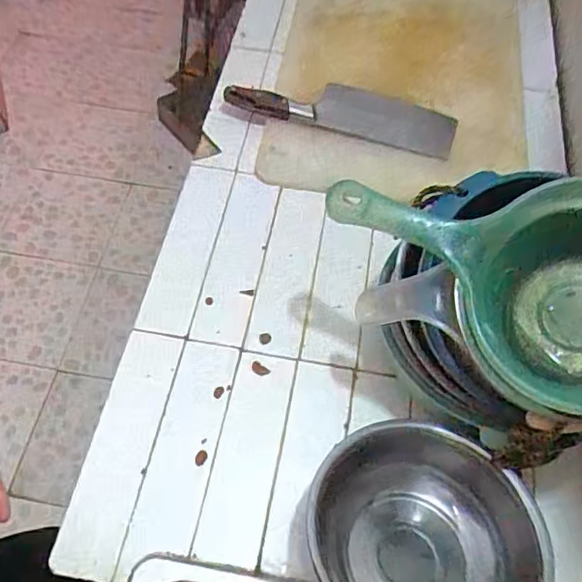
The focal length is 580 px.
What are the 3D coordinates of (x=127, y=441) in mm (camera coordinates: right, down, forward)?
(-157, 144, 551)

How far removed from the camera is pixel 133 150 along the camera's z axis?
1.769 meters

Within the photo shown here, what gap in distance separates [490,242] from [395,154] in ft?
0.990

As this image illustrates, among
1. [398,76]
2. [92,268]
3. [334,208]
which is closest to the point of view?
[334,208]

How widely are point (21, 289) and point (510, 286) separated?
4.411ft

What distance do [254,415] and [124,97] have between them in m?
1.504

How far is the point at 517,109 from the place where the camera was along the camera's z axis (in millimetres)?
814

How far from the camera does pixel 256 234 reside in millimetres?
703

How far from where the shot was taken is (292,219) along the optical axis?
0.711m

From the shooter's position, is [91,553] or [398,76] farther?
[398,76]

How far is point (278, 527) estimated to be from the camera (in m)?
0.531

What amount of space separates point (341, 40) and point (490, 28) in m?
0.230

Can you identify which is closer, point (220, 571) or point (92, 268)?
point (220, 571)

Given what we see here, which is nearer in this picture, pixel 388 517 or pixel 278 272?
pixel 388 517

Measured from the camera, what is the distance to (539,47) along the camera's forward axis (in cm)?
87.8

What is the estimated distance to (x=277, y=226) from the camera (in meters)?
0.707

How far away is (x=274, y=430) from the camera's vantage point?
0.572 meters

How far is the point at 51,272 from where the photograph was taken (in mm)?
1523

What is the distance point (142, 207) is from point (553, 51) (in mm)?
1150

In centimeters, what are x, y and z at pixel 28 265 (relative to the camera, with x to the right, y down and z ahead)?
(-69.9, -6.9, 153.1)

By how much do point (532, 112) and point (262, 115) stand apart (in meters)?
0.381

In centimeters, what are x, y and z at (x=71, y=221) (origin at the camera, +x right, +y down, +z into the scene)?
(-61.3, -19.4, 161.0)

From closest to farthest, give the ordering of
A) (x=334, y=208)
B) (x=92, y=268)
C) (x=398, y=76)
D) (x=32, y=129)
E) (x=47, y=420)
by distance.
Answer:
1. (x=334, y=208)
2. (x=398, y=76)
3. (x=47, y=420)
4. (x=92, y=268)
5. (x=32, y=129)
